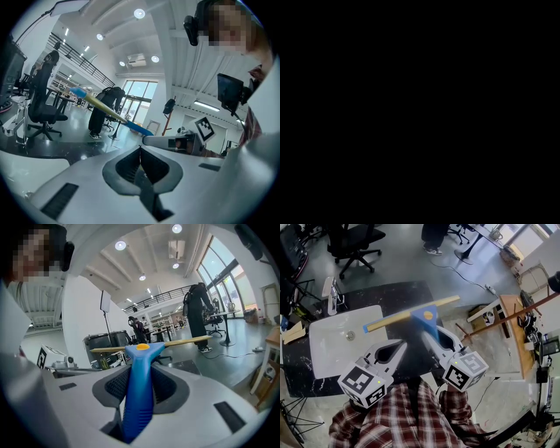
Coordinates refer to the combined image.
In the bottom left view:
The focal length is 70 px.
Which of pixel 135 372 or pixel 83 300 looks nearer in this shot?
pixel 135 372

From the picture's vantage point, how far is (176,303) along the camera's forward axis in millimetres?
5221

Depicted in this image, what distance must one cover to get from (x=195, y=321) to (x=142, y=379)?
4.909ft

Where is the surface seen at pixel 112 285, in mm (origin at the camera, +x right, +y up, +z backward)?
(-2695, 4642, -5208)

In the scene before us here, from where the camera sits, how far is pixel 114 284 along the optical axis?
16.399 ft

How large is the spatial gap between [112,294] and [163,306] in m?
5.214

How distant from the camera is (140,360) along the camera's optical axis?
10.0 cm

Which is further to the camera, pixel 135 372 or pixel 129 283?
pixel 129 283

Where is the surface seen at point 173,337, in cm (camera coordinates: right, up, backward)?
(170.1, -17.8, -321.2)

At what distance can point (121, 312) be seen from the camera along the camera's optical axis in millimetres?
3674

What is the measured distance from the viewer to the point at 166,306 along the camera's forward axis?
563.5 centimetres

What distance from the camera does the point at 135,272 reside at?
4.537 meters

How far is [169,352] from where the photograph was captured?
187.9 cm

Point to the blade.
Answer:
(184,341)

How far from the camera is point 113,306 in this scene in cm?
317.8

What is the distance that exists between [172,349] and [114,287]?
7093 millimetres

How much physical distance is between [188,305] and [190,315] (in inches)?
8.21

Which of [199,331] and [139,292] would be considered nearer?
[199,331]
